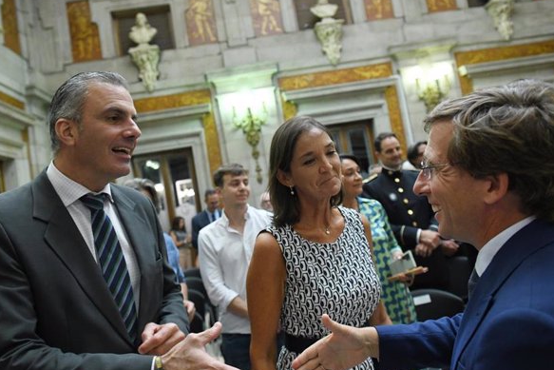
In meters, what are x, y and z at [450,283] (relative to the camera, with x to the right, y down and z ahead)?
(1.37, 0.78, 4.02)

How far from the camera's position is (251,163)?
9438 mm

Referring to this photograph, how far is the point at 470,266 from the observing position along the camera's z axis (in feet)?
10.4

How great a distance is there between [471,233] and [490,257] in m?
0.09

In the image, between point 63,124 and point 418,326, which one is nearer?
point 418,326

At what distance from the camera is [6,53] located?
28.1 feet

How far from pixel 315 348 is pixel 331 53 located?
8.85 meters

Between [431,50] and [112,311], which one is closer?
[112,311]

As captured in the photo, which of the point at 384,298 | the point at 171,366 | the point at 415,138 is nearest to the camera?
the point at 171,366

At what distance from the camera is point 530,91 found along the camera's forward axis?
1108 millimetres

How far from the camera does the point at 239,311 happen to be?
126 inches

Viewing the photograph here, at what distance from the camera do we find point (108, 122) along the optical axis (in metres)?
1.81

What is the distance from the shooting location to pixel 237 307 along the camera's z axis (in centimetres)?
322

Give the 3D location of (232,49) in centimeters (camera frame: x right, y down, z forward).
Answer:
(-85, -257, 979)

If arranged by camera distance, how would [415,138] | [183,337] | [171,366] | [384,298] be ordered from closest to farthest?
[171,366]
[183,337]
[384,298]
[415,138]

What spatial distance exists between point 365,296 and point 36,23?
986 centimetres

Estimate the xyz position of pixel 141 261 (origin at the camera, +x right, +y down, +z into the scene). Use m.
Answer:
(-0.48, 0.27, 1.82)

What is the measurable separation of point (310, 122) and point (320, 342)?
3.09 ft

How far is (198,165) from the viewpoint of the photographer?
31.7 feet

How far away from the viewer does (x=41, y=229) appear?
1.60 m

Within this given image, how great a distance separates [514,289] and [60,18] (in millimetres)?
10581

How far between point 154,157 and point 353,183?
22.9 ft
